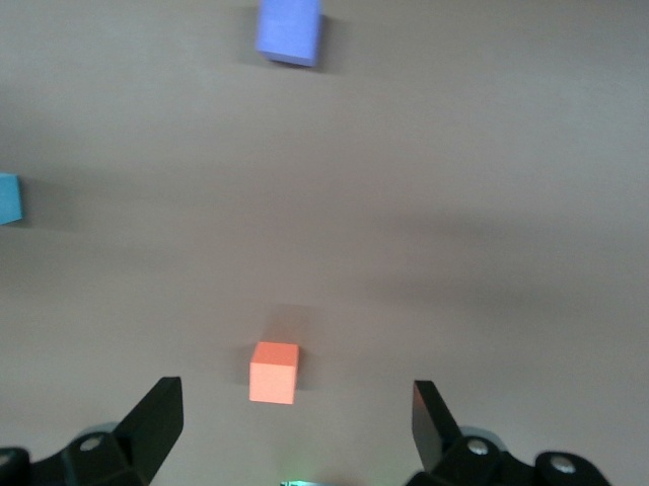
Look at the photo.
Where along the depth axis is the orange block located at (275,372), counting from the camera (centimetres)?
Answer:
54.1cm.
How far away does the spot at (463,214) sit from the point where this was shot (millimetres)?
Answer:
530mm.
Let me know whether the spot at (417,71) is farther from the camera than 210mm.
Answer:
Yes.
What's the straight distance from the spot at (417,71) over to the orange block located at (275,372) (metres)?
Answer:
0.434m.
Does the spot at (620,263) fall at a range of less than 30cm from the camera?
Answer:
No.
